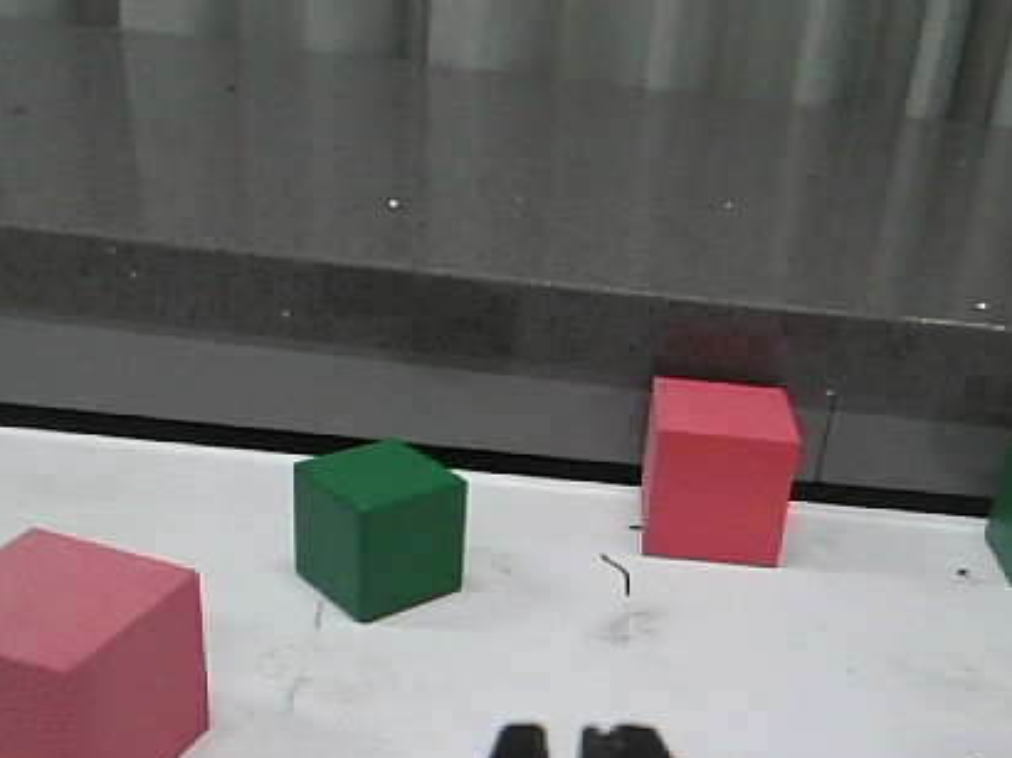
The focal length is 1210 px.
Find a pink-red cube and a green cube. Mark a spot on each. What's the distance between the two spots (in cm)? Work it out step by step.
Pink-red cube: pixel (50, 667), depth ≈ 31.3 cm
Green cube: pixel (378, 512), depth ≈ 43.6 cm
Offset in the image plane ≈ 7.5 cm
Depth offset = 43.6 − 31.3 = 12.3 cm
Straight-line distance = √(offset in the image plane² + depth offset²) = √(7.5² + 12.3²) = 14.4 cm
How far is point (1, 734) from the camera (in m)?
0.330
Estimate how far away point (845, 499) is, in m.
0.590
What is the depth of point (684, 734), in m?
0.413
